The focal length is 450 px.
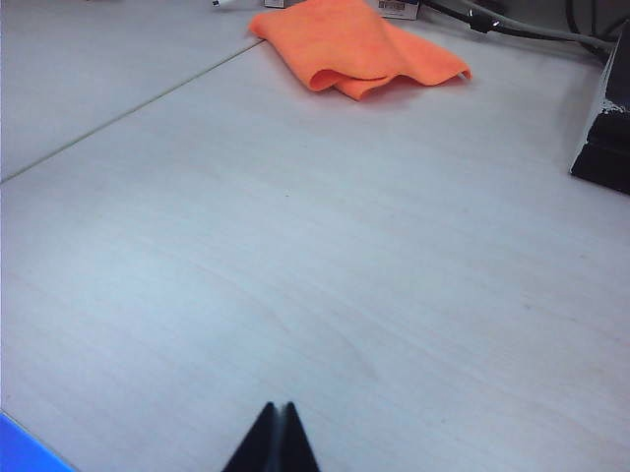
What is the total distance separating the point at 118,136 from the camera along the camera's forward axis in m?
0.33

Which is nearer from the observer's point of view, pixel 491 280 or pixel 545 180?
pixel 491 280

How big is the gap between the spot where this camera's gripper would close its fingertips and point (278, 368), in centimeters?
11.6

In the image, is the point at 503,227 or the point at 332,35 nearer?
the point at 503,227

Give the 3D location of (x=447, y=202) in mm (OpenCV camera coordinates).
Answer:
(86, -22, 304)

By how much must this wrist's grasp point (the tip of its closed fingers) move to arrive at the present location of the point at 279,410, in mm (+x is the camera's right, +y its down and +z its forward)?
(-9, 39, 98)

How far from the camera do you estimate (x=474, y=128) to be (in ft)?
1.23

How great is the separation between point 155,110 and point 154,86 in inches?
1.69

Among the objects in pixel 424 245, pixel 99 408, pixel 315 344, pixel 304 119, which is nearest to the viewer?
pixel 99 408

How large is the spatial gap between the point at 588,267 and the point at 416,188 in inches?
4.52

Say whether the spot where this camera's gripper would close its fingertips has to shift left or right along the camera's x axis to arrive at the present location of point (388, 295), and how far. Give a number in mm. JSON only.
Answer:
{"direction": "right", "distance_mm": 46}

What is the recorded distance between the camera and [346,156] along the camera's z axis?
0.34 metres

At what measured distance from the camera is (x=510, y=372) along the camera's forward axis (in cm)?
21.4

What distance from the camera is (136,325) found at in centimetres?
22.0

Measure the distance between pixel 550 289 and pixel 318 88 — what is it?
0.25 m

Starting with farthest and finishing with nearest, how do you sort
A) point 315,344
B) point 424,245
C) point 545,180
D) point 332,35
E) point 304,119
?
point 332,35 > point 304,119 > point 545,180 > point 424,245 > point 315,344

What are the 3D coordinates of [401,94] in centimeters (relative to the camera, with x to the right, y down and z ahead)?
(7.4, -12.8, 41.0)

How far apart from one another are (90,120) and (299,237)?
0.670 feet

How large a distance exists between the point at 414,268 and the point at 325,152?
124 millimetres

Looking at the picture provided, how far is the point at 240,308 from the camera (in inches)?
9.10

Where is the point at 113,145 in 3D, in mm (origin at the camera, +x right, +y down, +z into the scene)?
(-150, -65, 327)

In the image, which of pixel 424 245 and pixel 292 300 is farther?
pixel 424 245

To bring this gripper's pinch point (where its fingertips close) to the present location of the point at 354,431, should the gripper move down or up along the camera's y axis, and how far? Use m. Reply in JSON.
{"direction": "down", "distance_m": 0.046}

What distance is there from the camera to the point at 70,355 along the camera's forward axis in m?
0.21

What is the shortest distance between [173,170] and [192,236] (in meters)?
0.07

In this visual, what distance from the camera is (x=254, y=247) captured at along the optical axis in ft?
0.86

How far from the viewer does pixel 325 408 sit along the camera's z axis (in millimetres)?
196
